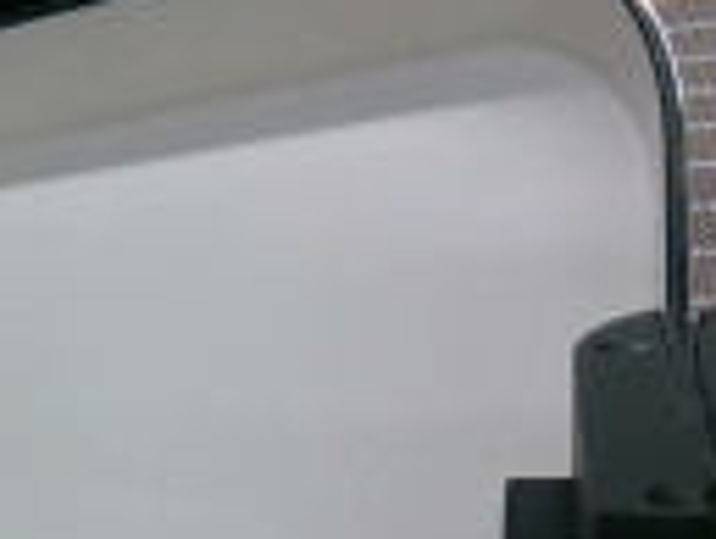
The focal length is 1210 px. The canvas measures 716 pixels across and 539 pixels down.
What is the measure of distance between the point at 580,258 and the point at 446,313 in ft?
0.060

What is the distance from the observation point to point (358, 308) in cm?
16.0

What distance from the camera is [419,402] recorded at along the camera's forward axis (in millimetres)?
148

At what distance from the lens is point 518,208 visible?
153 millimetres

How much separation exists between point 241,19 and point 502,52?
0.116 ft

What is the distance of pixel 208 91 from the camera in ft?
0.595

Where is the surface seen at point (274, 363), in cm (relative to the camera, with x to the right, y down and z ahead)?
(-1.0, 1.3, 16.4)

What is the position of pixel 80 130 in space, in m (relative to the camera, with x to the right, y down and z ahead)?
(-0.040, -0.020, 0.191)

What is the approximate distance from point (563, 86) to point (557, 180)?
1.5 centimetres

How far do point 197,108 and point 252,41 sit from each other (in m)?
0.016

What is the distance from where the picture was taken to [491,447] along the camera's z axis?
5.50 inches

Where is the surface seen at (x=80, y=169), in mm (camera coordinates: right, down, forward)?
(-39, -14, 189)

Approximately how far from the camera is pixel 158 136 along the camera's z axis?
0.608 feet

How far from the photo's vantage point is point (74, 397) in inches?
6.90

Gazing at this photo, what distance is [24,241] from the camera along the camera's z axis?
188mm

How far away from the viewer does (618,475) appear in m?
0.078

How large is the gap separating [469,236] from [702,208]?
0.099 meters

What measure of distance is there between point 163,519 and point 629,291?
2.68 inches
